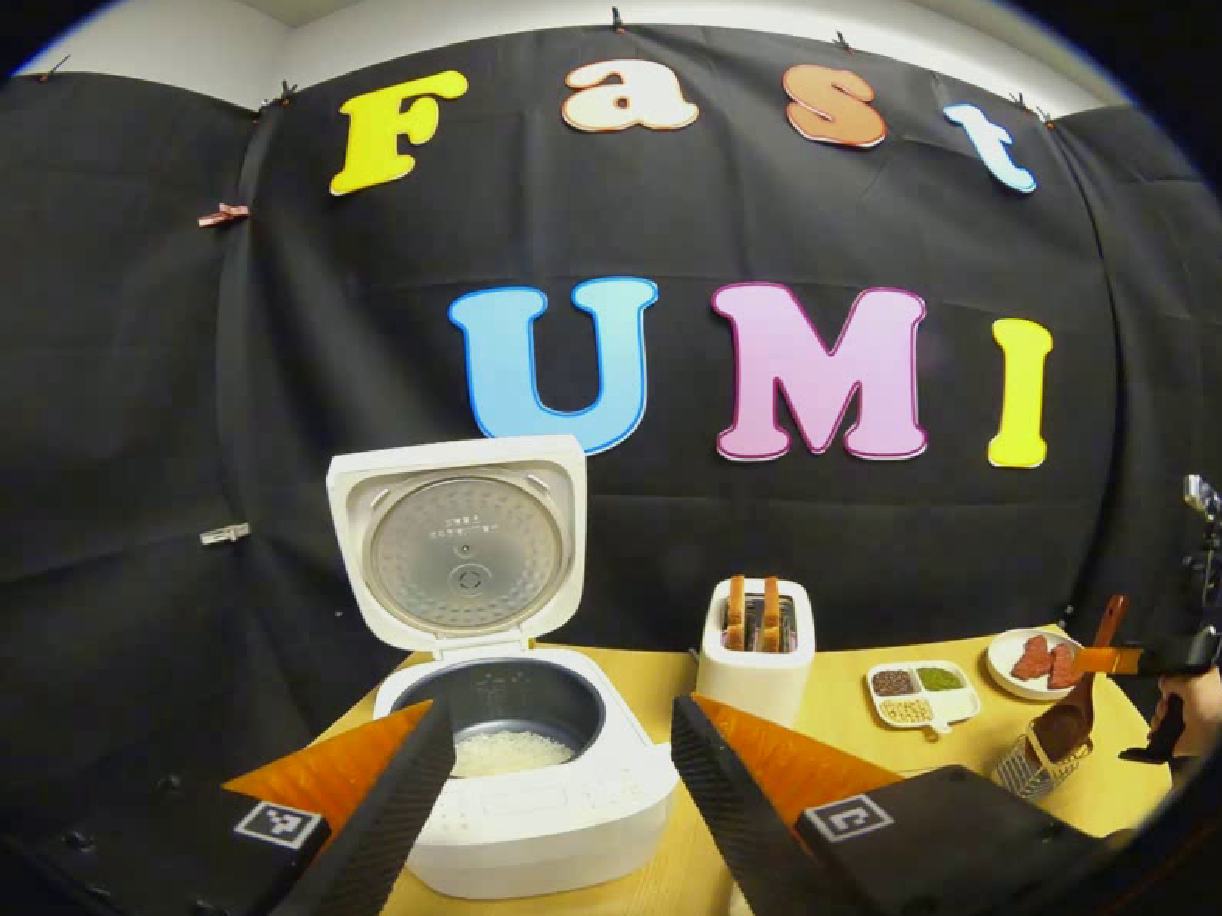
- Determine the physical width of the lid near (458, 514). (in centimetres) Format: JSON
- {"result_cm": 23.6}
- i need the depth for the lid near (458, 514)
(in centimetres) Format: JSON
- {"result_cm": 44.6}
